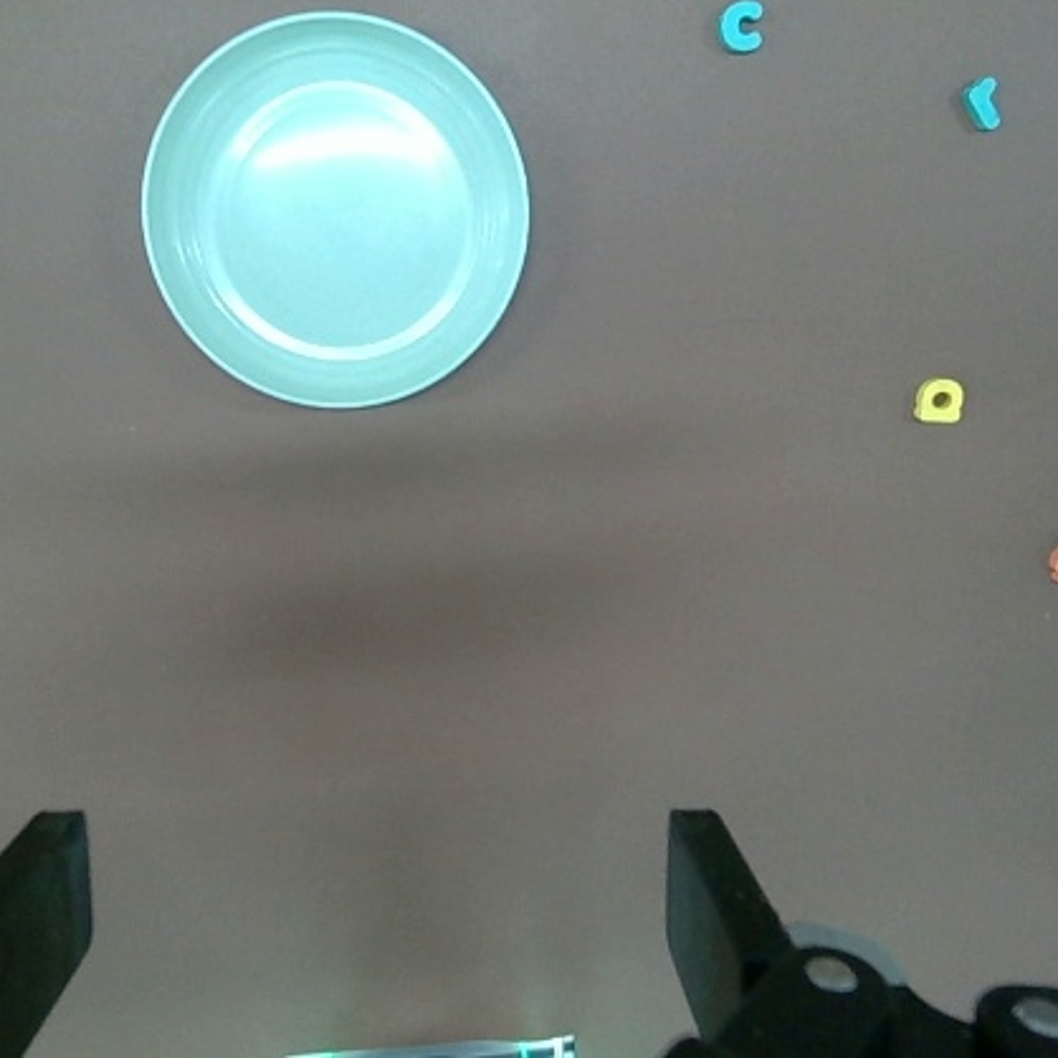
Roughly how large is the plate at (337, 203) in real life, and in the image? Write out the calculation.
True size ≈ 19.6 cm
Edge pixels: (335, 13), (335, 406)
Apparent size = 406 − 13 = 393 px
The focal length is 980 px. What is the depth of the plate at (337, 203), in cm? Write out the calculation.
Depth = focal length × true size / apparent size = 980 × 19.6 / 393 = 48.9 cm
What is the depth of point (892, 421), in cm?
56.5
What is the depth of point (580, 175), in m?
0.53
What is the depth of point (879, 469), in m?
0.57
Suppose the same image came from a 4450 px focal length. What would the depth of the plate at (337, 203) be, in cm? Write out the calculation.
Depth = focal length × true size / apparent size = 4450 × 19.6 / 393 = 221.9 cm
